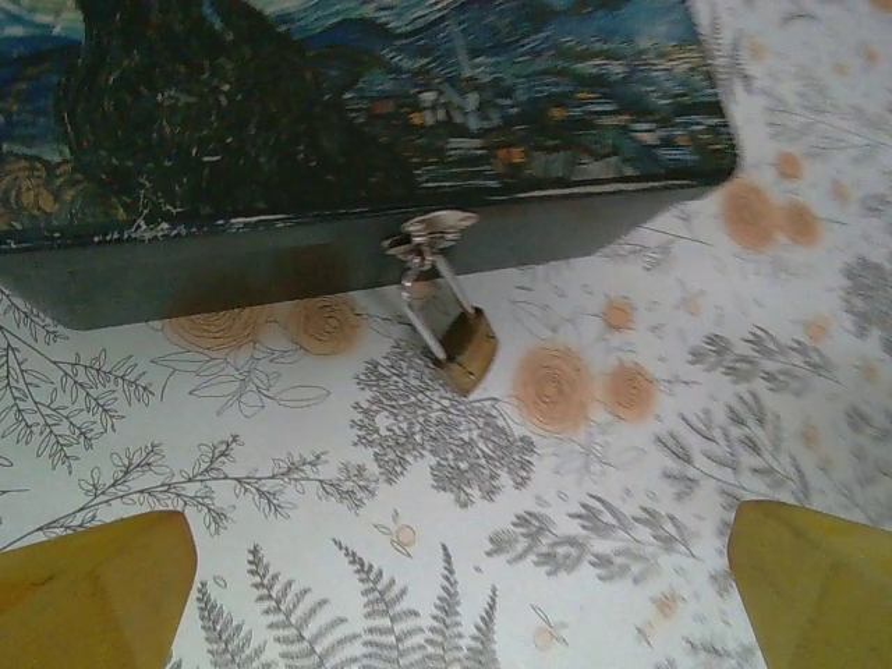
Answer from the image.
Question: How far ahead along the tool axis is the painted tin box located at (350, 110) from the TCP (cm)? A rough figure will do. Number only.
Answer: 9

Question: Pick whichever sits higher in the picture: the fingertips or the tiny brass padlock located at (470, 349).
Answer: the tiny brass padlock located at (470, 349)

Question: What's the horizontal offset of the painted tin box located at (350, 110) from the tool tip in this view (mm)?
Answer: 30 left

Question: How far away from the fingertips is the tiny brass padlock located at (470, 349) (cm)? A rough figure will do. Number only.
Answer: 12

